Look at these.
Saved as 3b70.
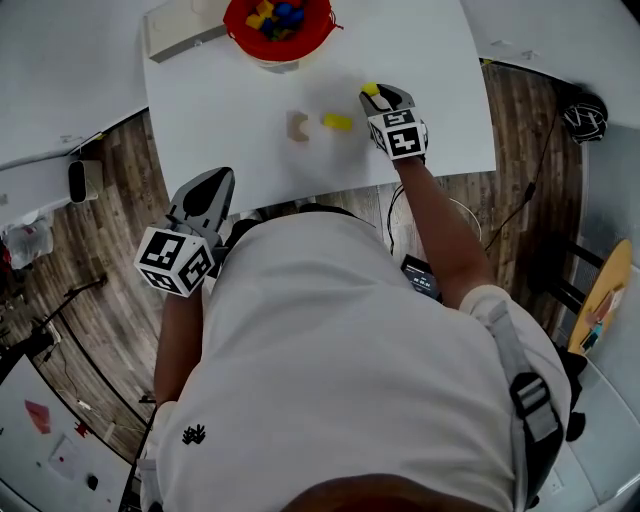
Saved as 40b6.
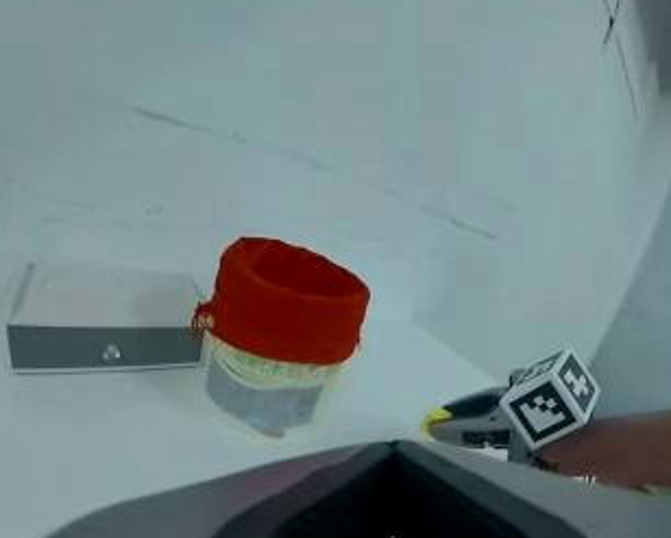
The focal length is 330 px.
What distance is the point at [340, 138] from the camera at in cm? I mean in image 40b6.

Estimated at 56.6 centimetres.

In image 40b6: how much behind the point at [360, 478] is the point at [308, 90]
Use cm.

About 41.7 centimetres further away.

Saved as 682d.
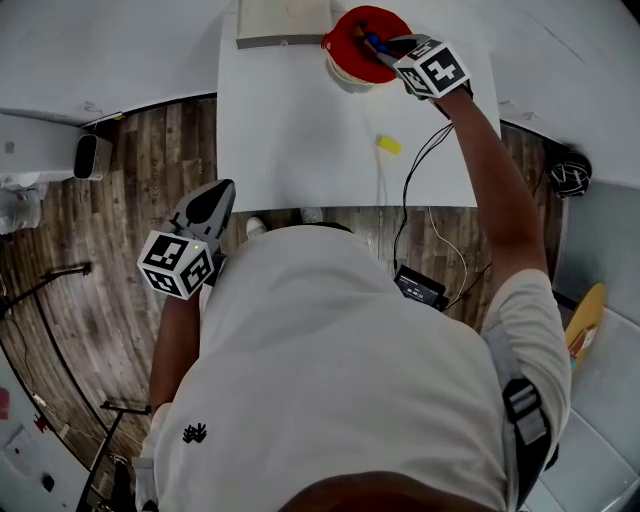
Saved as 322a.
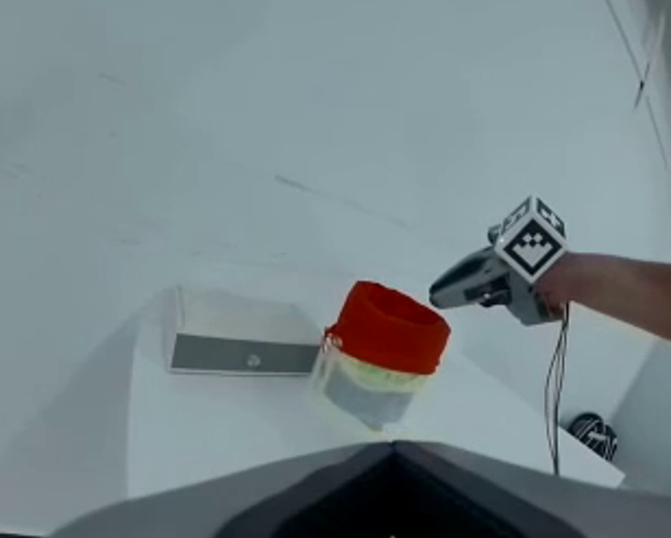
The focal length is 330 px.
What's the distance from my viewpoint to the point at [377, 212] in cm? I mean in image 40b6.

Close to 67.2 centimetres.

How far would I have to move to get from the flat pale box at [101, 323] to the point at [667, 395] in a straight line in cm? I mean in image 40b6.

278.8 centimetres or so.

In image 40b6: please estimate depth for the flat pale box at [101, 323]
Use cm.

The depth is 34.2 centimetres.

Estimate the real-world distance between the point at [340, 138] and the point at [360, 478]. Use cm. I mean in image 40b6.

56.3 centimetres or so.

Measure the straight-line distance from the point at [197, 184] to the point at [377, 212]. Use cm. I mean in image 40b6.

Close to 35.2 centimetres.

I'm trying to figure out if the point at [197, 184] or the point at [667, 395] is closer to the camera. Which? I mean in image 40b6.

The point at [197, 184] is nearer the lens.

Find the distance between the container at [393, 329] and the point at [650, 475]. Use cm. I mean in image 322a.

approx 268.9 centimetres

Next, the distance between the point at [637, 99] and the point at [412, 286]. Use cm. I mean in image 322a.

They're about 137.1 centimetres apart.

